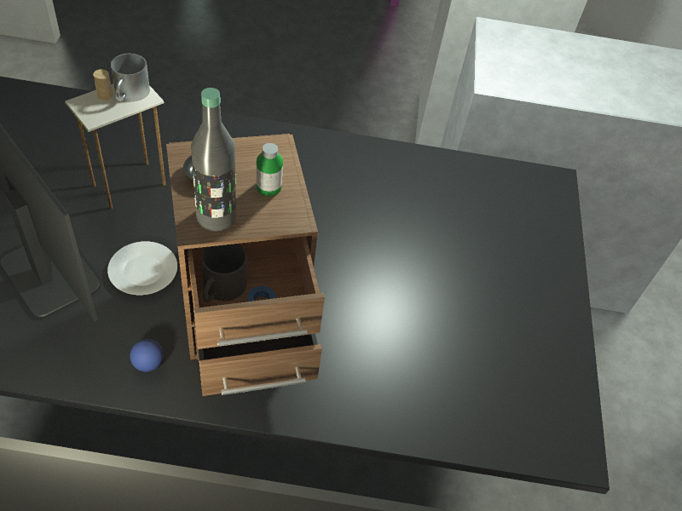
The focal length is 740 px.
Operator: Who is nearer to the camera, the point at (317,318) or the plate at (142,267)?
Robot: the point at (317,318)
Operator: Who is nearer to the camera, the bottle at (268,170) or the mug at (130,83)?
Robot: the bottle
Operator: Who is nearer to the camera, the point at (303,473) or the point at (444,7)?
Robot: the point at (303,473)
Operator: Who is nearer to the camera, the point at (261,279) or the point at (420,72)?
Robot: the point at (261,279)
Operator: Is the point at (308,284) at less than 2.3 feet from the camera? True or false?
Robot: false
Operator: depth of the point at (141,366)
Robot: about 5.4 feet
